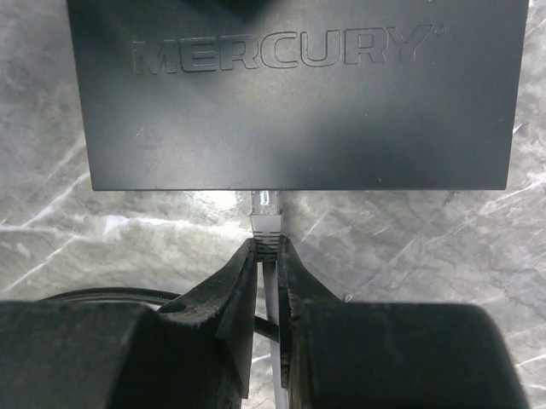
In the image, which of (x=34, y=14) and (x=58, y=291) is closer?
(x=34, y=14)

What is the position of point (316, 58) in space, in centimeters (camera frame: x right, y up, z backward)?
(1.3, 4.9, -11.4)

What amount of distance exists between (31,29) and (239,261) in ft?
0.478

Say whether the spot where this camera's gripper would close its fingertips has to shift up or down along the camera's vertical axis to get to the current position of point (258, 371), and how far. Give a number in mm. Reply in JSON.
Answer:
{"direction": "down", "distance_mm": 29}

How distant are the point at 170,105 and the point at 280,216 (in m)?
0.062

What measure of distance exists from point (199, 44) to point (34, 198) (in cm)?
12.3

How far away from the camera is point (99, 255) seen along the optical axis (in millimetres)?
172

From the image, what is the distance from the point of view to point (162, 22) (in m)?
0.117

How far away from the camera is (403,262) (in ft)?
0.502

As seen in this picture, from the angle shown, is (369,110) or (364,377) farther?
(369,110)

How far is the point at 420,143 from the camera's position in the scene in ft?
0.383

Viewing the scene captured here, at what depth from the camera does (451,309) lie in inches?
1.36

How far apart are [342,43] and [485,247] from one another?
0.107 m

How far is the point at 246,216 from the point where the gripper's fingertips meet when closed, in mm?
18

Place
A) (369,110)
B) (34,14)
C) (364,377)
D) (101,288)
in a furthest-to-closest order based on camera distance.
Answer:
(101,288) → (34,14) → (369,110) → (364,377)

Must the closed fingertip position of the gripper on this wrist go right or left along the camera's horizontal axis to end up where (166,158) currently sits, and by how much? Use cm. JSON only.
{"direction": "left", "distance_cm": 3.8}

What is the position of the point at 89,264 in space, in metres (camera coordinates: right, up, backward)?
(-0.100, -0.032, -0.174)

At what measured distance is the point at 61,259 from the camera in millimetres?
176

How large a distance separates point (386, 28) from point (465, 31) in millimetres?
25

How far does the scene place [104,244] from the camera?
6.71 inches

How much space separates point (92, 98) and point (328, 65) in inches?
3.49

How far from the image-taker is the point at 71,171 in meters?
0.164

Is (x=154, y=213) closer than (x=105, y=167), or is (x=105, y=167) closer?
(x=105, y=167)

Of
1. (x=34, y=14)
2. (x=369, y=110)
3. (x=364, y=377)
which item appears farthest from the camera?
(x=34, y=14)

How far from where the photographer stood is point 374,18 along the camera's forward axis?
0.357 ft

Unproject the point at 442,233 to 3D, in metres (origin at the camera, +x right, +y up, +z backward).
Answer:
(0.072, -0.013, -0.148)

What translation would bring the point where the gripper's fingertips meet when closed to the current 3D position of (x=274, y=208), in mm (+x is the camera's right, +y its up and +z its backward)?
(3, 16, 2)
